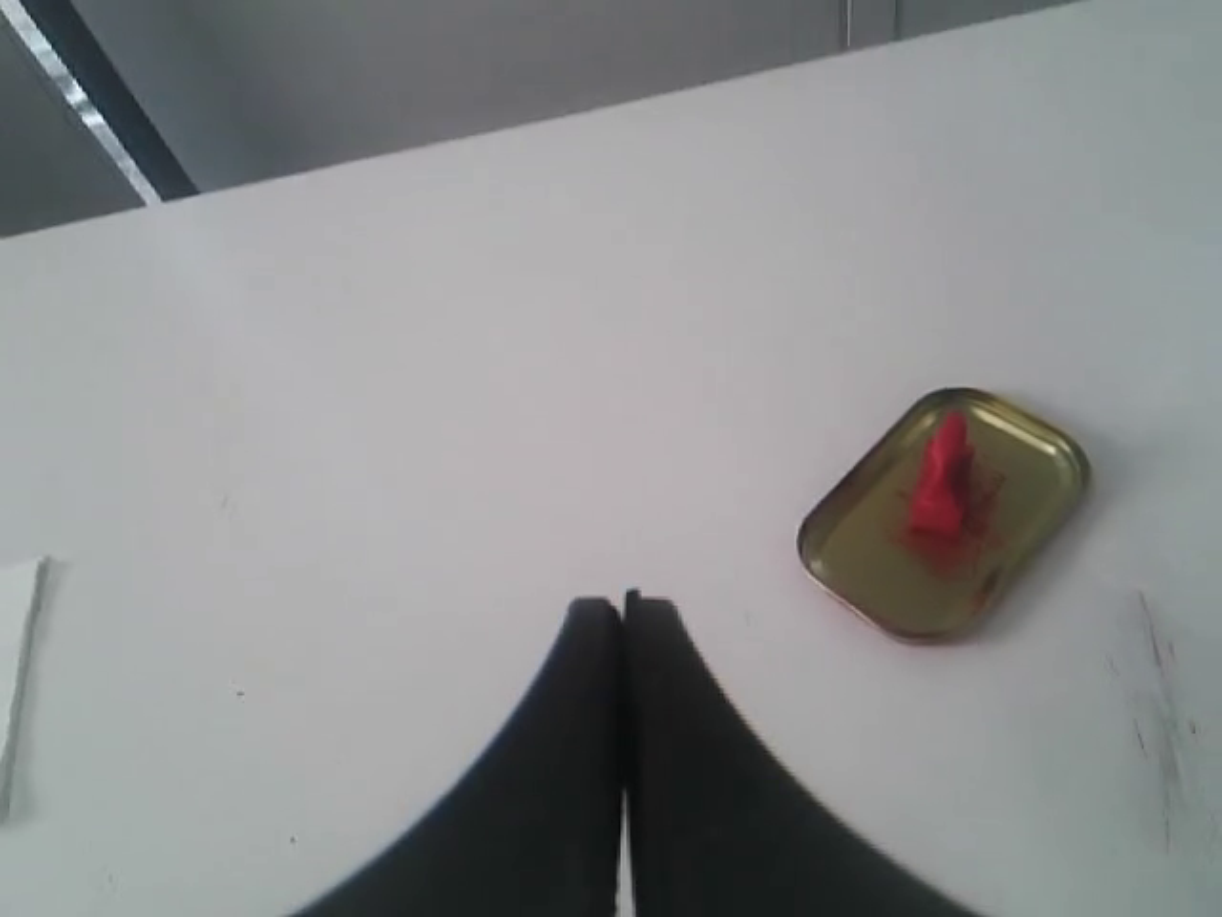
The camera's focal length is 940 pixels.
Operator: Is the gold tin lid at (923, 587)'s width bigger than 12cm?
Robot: No.
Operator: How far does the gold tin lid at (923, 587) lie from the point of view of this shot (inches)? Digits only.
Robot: 16.1
